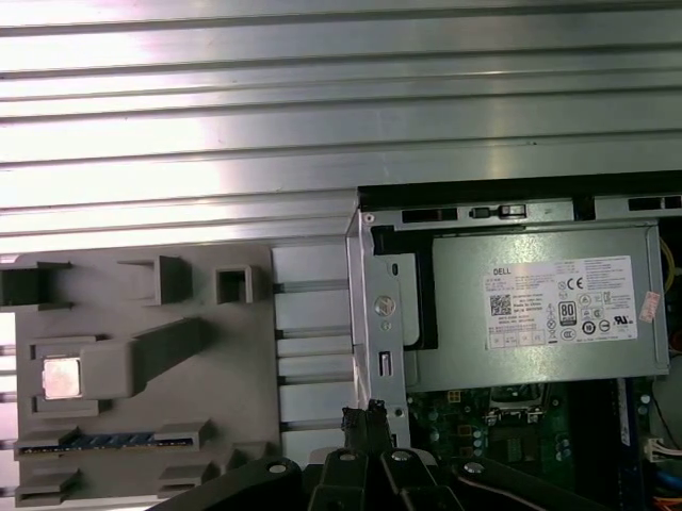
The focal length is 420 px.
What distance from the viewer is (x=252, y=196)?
37.1cm

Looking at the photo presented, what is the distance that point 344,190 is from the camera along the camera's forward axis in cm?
37.3

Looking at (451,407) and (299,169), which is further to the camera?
(299,169)

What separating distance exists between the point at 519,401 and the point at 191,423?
0.276m

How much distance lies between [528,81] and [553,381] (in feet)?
0.945

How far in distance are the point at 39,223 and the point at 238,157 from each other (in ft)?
0.603

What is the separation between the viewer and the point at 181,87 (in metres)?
0.373

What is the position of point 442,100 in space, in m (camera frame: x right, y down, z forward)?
(0.091, -0.144, 0.378)

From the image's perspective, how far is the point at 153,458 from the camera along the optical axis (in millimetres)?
354

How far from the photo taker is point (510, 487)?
0.096 m

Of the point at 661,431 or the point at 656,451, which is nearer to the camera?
the point at 656,451

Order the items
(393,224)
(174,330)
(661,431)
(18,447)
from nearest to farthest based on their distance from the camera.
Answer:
(393,224), (174,330), (18,447), (661,431)

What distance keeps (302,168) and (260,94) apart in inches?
3.03

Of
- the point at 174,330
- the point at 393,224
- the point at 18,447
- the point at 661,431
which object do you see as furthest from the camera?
the point at 661,431

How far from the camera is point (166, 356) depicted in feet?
0.937

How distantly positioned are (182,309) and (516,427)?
299 mm

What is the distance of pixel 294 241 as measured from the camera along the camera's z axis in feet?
1.215

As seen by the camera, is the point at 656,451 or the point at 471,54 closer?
the point at 656,451

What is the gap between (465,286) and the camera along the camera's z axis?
21.2 cm

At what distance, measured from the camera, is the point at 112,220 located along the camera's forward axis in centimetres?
36.8

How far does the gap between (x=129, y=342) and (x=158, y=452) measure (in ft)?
0.596

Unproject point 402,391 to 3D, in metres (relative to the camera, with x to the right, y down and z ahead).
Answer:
(0.028, 0.061, 0.195)

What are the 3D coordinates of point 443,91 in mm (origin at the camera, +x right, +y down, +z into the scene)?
(92, -153, 378)
